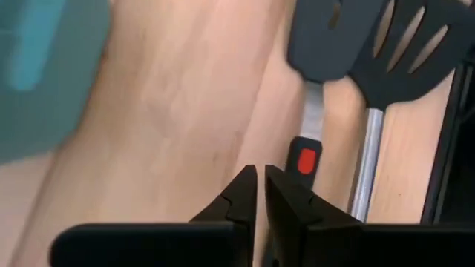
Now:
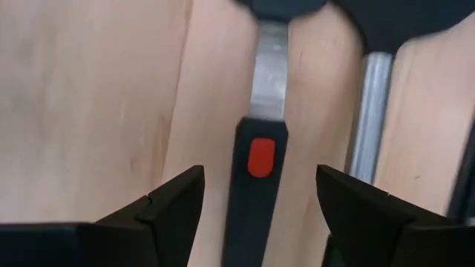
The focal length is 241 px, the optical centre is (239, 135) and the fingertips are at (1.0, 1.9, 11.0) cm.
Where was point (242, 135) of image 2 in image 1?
[295, 146]
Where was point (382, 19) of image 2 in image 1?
[377, 88]
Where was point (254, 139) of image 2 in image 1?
[302, 149]
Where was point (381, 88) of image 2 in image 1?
[377, 129]
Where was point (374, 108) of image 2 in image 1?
[373, 140]
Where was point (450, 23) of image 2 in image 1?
[417, 96]
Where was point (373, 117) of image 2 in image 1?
[372, 147]
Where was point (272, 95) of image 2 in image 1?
[315, 125]
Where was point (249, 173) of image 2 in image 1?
[299, 170]
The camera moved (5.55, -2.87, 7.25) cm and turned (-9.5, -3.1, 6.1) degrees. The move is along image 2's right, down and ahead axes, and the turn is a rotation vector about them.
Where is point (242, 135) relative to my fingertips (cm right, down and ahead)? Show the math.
Match in image 1: (295, 146)
Lens distortion: small
Corrected for the turn = (295, 146) rotated by (9.5, 3.1, -6.1) degrees = (308, 99)
Shift in x = 308 - 242 = 66 px
Pixels from centre = 308 - 239 = 69 px
Depth = (focal length * move right - pixels from centre * move ahead) / shift = (241 * 5.55 - 69 * 7.25) / 66 = (1337.55 - 500.25) / 66 = 837.3 / 66 = 12.7 cm
Right of the camera = (x - centre x) * depth / focal length = (242 - 239) * 12.7 / 241 = 0.2 cm
Down from the camera = (y - centre y) * depth / focal length = (135 - 135) * 12.7 / 241 = 0.0 cm
Offset = (right, down, depth) - fingertips = (0.2, 0.0, 12.7) - (1.0, 1.9, 11.0) = (-0.8, -1.9, 1.7) cm
Is that point where the fingertips would close? no
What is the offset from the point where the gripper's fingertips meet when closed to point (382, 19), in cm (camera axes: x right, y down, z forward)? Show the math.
Match in image 1: (377, 88)
Lens distortion: small, but the shift is too small to rely on once the turn is undone
Depth: about 14.9 cm
Right of the camera: about 9.0 cm
Down from the camera: about -7.3 cm
Offset = (right, down, depth) - fingertips = (9.0, -7.3, 14.9) - (1.0, 1.9, 11.0) = (8.0, -9.2, 3.9) cm
Is that point where the fingertips would close? no
